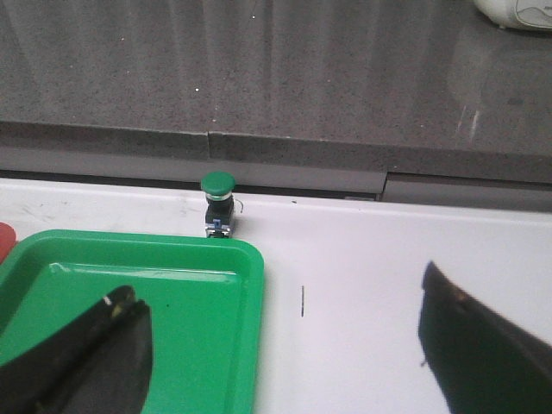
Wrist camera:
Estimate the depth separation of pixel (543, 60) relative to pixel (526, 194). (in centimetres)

Approximately 16.5 centimetres

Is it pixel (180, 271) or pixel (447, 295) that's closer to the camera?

Pixel (447, 295)

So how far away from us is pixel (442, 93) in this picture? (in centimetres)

Approximately 61.0 centimetres

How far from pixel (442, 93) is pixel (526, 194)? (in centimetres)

Approximately 17.7 centimetres

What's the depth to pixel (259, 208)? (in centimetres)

Approximately 55.2 centimetres

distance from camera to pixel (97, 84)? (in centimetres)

Approximately 58.9 centimetres

